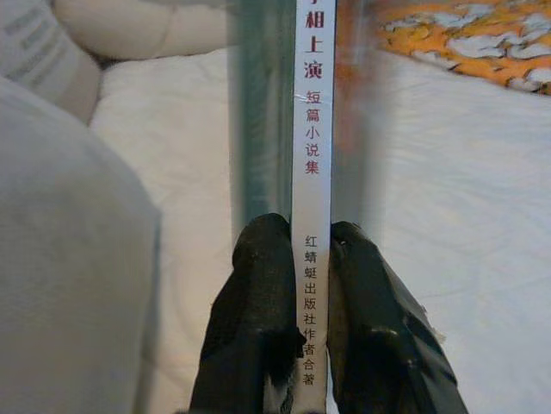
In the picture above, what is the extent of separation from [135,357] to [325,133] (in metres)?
0.219

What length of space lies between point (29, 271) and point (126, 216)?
0.344 feet

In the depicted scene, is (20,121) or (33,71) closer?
(20,121)

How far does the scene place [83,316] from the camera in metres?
0.191

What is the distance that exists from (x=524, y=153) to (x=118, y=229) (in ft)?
1.726

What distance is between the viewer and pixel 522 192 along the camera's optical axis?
1.401ft

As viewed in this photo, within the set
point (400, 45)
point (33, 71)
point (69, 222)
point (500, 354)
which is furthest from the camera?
point (400, 45)

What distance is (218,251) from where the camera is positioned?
371mm

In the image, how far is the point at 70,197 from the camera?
0.226 meters

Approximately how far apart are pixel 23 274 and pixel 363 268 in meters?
0.177

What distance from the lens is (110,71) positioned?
881 millimetres

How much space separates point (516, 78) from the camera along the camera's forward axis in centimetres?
65.8

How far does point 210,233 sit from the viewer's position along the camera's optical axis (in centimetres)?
39.4

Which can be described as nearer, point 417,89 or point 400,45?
point 417,89

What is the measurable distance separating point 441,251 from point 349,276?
0.330 metres

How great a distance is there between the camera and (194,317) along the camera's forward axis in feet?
1.008

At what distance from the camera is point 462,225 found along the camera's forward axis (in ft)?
1.273

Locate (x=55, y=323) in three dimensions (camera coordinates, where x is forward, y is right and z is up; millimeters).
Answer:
(174, -111, -58)

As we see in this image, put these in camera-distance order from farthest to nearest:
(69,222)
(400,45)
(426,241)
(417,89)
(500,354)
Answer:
(400,45) → (417,89) → (426,241) → (500,354) → (69,222)

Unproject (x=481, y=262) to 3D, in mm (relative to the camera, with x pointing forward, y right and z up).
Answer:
(347, 201, -55)

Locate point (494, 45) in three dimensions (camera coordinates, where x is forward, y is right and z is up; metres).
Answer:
(0.817, 0.504, 0.379)

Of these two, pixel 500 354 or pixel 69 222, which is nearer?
pixel 69 222

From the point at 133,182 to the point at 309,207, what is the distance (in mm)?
288
